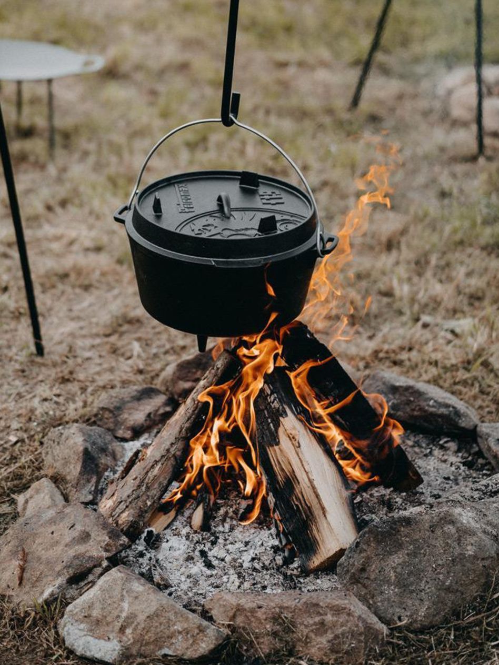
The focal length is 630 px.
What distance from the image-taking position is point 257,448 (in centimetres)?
229

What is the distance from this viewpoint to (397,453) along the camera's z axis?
238 cm

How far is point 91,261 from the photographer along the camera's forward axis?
4121mm

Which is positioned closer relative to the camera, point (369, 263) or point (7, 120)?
point (369, 263)

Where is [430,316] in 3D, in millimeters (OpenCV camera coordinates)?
(1070, -92, 3725)

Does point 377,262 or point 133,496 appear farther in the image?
point 377,262

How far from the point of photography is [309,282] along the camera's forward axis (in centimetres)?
215

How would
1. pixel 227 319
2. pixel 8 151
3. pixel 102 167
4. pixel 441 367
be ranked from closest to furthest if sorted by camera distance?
1. pixel 227 319
2. pixel 8 151
3. pixel 441 367
4. pixel 102 167

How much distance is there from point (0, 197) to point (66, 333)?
5.83 ft

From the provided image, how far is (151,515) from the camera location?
2.26m

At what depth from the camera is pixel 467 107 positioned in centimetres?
612

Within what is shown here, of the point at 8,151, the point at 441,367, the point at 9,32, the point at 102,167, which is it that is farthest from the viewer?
the point at 9,32

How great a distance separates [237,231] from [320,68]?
19.4 ft

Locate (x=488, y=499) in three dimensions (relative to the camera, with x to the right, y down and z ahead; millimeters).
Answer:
(825, 577, 2174)

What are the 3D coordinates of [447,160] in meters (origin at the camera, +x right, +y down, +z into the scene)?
(1.73, -1.51, 5.50)

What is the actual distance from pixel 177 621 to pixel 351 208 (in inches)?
141

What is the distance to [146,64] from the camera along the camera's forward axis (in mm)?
6973

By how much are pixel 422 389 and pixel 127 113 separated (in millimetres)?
4532

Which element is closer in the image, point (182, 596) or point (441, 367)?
point (182, 596)

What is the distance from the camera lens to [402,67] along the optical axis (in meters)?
7.31

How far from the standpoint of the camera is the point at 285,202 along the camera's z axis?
2.20 meters

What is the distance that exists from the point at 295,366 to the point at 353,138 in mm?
3905

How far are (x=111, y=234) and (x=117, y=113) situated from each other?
2.24 meters
